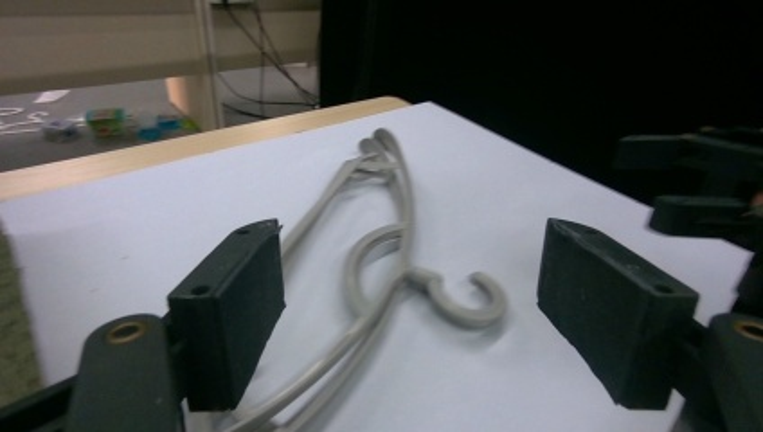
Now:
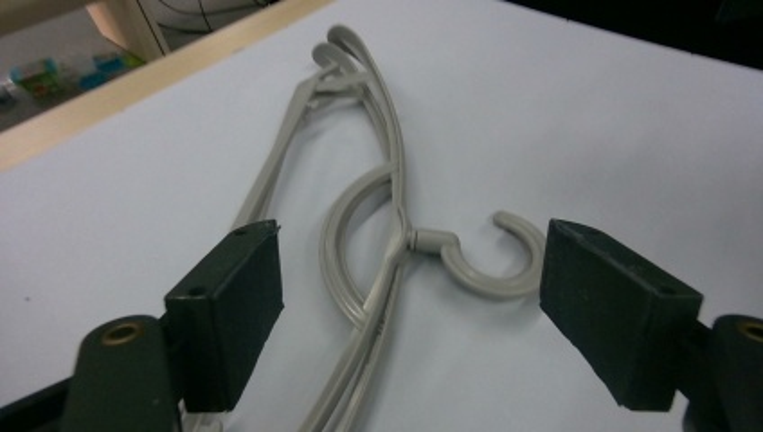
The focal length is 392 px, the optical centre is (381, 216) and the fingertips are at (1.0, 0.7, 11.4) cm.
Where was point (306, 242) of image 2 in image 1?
[331, 265]
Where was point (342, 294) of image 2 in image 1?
[353, 298]
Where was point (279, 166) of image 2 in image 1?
[320, 213]
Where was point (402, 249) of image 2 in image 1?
[401, 278]
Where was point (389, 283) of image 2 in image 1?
[387, 299]
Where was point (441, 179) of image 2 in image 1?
[438, 243]
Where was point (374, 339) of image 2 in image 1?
[370, 332]
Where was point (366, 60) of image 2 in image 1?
[398, 154]
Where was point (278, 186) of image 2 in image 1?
[315, 228]
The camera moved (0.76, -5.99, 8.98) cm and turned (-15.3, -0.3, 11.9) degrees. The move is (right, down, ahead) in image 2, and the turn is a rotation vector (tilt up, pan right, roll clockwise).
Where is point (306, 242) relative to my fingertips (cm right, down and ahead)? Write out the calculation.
In image 1: (331, 265)
Lens distortion: small
Corrected for the turn = (331, 265) rotated by (15.3, 0.3, -11.9) degrees = (333, 170)
Disparity in y = 170 - 242 = -72 px
Pixels from centre = 170 - 216 = -46 px
Depth = (focal length · move down - pixels from centre · move ahead) / disparity = (392 · (-5.99) - (-46) · 8.98) / (-72) = (-2348.08 - (-413.08)) / (-72) = -1935 / (-72) = 26.9 cm
Right of the camera = (x - centre x) · depth / focal length = (306 - 381) · 26.9 / 392 = -5.1 cm
Down from the camera = (y - centre y) · depth / focal length = (242 - 216) · 26.9 / 392 = 1.8 cm
Offset = (right, down, depth) - fingertips = (-5.1, 1.8, 26.9) - (1.0, 0.7, 11.4) = (-6.1, 1.1, 15.5) cm
Would the fingertips close on that exact spot? no
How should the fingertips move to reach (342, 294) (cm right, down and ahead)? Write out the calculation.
In image 1: (353, 298)
Lens distortion: small
Corrected for the turn = (353, 298) rotated by (15.3, 0.3, -11.9) degrees = (362, 197)
Disparity in y = 197 - 294 = -97 px
Pixels from centre = 197 - 216 = -19 px
Depth = (focal length · move down - pixels from centre · move ahead) / disparity = (392 · (-5.99) - (-19) · 8.98) / (-97) = (-2348.08 - (-170.62)) / (-97) = -2177.46 / (-97) = 22.4 cm
Right of the camera = (x - centre x) · depth / focal length = (342 - 381) · 22.4 / 392 = -2.2 cm
Down from the camera = (y - centre y) · depth / focal length = (294 - 216) · 22.4 / 392 = 4.5 cm
Offset = (right, down, depth) - fingertips = (-2.2, 4.5, 22.4) - (1.0, 0.7, 11.4) = (-3.2, 3.8, 11.0) cm
Would the fingertips close on that exact spot? no
